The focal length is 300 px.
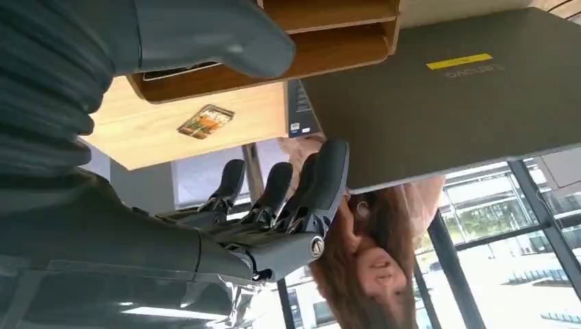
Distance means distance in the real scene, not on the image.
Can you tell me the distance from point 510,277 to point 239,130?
4094 millimetres

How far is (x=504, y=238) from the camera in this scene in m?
3.47

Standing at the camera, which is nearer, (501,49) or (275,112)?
(501,49)

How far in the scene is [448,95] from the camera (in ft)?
0.95

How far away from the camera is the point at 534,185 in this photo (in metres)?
3.68

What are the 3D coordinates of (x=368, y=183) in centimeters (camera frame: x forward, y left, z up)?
(22.4, -5.9, -1.2)

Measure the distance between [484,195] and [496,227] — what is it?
0.41m

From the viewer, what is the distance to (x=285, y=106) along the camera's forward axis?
526 mm

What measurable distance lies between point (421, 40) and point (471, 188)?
401.9cm

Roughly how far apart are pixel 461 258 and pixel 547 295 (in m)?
1.00

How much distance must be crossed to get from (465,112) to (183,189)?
9.544 feet

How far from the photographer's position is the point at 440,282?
340.2 centimetres

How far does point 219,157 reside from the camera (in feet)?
8.04

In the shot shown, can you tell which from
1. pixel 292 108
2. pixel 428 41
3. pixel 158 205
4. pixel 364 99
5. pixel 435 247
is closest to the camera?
pixel 364 99

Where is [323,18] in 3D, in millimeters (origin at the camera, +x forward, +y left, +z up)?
(209, -23, 105)

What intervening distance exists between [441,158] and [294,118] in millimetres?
349

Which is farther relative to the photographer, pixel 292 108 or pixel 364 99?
pixel 292 108

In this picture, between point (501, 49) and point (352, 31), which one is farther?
point (501, 49)

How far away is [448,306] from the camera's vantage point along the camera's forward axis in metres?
3.31

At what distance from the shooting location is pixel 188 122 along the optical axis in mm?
506

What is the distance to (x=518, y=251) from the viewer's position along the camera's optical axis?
3479mm

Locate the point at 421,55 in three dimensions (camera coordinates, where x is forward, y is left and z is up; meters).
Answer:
(0.347, -0.154, 0.132)

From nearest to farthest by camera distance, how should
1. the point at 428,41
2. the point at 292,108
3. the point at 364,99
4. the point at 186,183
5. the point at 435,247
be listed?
1. the point at 364,99
2. the point at 428,41
3. the point at 292,108
4. the point at 186,183
5. the point at 435,247
